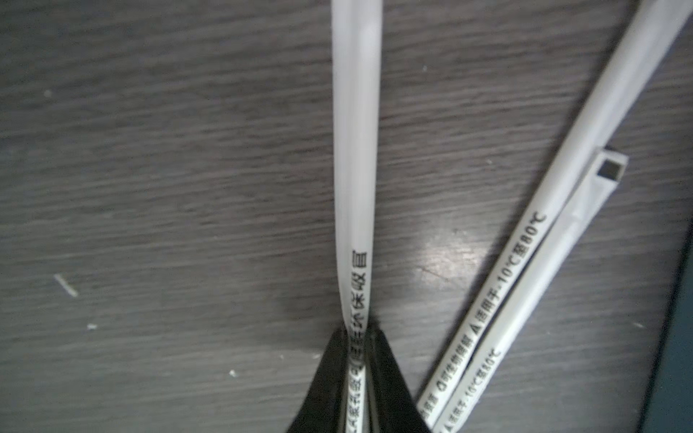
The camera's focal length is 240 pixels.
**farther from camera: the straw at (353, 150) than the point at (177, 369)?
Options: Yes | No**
No

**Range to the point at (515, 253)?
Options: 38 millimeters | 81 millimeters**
81 millimeters

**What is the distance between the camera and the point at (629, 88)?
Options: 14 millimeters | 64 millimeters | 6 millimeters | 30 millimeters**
64 millimeters

